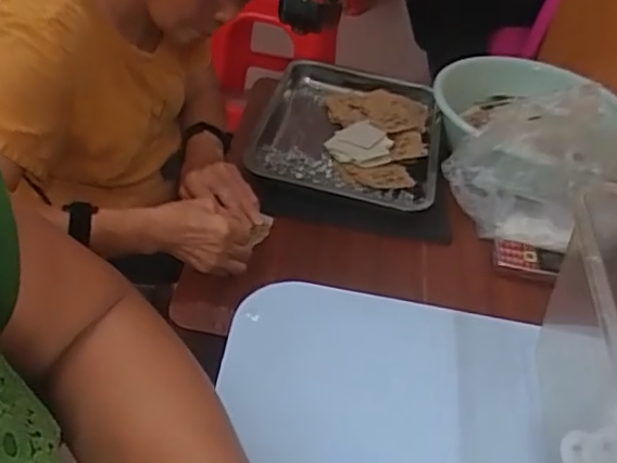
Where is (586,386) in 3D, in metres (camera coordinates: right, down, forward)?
(0.192, 0.107, 0.472)

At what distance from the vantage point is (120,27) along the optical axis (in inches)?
29.78

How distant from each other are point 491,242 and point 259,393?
1.682 ft

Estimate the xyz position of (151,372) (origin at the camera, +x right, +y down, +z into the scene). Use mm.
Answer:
(-79, 71, 330)

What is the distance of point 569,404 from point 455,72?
0.736m

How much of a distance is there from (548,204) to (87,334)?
67.1 centimetres

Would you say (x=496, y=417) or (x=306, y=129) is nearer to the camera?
(x=496, y=417)

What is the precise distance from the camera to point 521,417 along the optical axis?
17.84 inches

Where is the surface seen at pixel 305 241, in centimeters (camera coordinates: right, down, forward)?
(-0.4, 1.3, 84.7)

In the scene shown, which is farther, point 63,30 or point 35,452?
point 63,30

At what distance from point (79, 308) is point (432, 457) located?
0.239 m

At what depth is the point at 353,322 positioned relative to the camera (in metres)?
0.495

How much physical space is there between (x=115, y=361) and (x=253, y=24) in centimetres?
145.1

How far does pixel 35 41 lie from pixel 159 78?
0.747ft

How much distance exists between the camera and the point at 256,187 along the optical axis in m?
0.874

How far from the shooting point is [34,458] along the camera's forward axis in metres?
0.250

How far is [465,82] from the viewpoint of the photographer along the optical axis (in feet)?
3.567

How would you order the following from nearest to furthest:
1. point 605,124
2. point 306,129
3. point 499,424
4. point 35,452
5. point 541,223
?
point 35,452 → point 499,424 → point 605,124 → point 541,223 → point 306,129

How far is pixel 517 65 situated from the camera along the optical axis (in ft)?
3.507

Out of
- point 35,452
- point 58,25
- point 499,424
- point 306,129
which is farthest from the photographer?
point 306,129

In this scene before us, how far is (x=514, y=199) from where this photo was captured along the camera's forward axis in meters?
0.878

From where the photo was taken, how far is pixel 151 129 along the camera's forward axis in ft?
2.917
